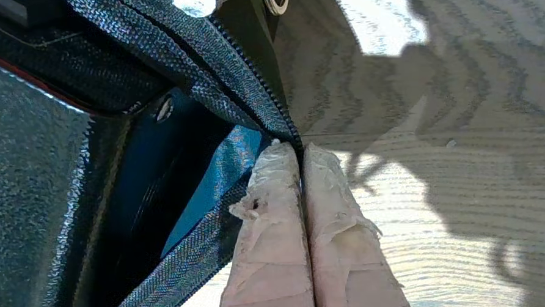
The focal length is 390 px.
**At which pixel can you see any zipper tape, and how far away, in centimeters?**
(x=214, y=75), 12 centimeters

